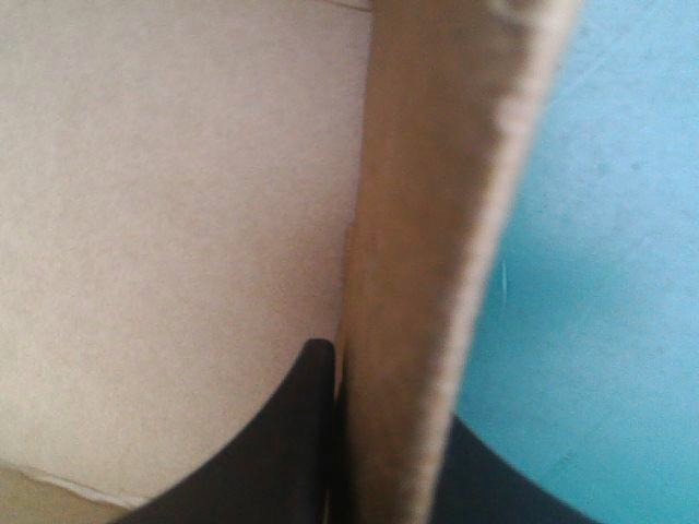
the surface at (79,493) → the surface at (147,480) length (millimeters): 25
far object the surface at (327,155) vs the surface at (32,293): surface at (32,293)
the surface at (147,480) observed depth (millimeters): 177
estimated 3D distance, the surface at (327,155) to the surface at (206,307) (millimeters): 58
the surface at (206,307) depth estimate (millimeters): 161
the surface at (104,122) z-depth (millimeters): 156
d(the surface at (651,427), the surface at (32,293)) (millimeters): 187
